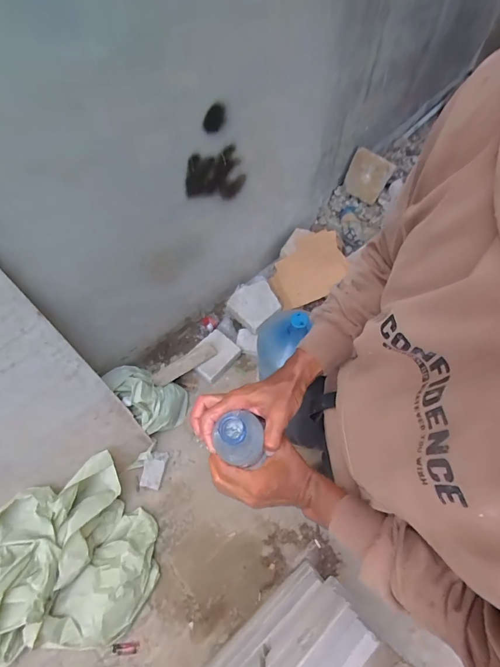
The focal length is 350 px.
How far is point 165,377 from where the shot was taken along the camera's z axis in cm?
140.1

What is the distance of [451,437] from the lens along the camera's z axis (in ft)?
0.751

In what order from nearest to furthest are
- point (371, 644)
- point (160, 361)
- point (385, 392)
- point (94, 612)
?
1. point (385, 392)
2. point (371, 644)
3. point (94, 612)
4. point (160, 361)

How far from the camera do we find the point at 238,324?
5.272 ft

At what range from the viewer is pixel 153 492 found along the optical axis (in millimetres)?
1315

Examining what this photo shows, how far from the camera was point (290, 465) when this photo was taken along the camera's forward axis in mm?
463

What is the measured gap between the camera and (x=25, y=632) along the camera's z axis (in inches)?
39.81

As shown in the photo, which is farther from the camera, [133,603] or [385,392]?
[133,603]

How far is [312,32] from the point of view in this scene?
1.107 metres

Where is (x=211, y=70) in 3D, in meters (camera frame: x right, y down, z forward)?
(-0.101, -0.681, 0.909)

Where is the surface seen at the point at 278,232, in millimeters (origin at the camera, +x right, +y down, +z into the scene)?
(132, -471, 1631)

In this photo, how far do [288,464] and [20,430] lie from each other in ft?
3.033

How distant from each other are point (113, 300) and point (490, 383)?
118.1 centimetres

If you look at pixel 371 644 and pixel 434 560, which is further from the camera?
pixel 371 644

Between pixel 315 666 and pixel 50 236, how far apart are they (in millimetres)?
1029

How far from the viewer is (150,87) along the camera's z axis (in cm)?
74.0

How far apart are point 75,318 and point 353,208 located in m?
1.381

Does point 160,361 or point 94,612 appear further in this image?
point 160,361

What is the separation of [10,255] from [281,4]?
0.981 m

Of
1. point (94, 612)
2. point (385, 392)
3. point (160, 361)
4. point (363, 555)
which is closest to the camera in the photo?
point (385, 392)

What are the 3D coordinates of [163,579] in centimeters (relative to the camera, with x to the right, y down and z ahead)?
(-29.6, 84.3, 120.3)

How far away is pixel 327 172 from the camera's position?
1629 millimetres

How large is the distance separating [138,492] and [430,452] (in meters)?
1.286
